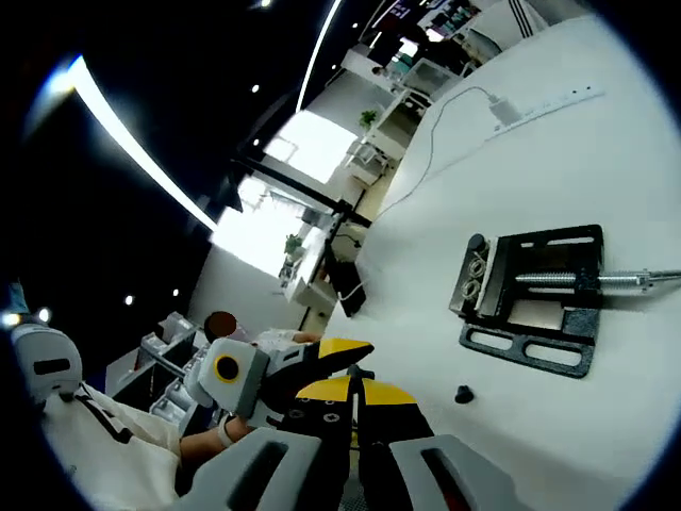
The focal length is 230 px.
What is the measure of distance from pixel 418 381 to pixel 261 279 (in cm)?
436.1

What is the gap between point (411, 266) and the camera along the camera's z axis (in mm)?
408

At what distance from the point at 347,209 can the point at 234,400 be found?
83.1 cm

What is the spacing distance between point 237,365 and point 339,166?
16.133 feet

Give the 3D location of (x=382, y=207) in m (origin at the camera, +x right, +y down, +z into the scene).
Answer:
(0.104, -0.212, 0.745)

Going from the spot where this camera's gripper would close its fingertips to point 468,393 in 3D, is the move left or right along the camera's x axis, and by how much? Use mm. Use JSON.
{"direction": "right", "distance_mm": 109}

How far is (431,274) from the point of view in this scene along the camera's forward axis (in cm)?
34.2

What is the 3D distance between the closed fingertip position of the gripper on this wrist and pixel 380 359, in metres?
0.251

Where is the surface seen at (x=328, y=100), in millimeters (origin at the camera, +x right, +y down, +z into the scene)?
(-562, -3990, 4231)

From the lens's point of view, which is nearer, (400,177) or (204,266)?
(400,177)

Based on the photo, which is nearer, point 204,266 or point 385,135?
point 385,135

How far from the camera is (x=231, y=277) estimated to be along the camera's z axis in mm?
4016

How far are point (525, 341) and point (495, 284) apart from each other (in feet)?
0.199

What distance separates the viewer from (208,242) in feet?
12.475

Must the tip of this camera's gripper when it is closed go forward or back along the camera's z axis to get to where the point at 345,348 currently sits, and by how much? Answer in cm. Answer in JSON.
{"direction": "forward", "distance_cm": 4.6}

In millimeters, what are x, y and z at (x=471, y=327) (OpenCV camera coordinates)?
(131, 63, 217)

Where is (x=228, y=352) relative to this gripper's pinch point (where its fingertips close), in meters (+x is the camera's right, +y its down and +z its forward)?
(-0.123, 0.019, 0.058)

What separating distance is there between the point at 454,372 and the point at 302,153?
16.250 ft

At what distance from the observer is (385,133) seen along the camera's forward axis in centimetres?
329.6

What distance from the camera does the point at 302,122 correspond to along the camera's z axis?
4.181 metres

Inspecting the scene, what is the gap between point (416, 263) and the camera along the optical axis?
0.397 metres

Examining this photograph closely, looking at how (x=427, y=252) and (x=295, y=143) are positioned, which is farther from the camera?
(x=295, y=143)

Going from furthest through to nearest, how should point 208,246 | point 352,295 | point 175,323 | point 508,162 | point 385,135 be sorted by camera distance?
1. point 208,246
2. point 385,135
3. point 175,323
4. point 352,295
5. point 508,162

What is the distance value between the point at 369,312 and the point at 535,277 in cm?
36.4

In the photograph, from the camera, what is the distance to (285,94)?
320.1cm

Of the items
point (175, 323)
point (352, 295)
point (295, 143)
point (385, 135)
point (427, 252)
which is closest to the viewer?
point (427, 252)

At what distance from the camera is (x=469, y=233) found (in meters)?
0.298
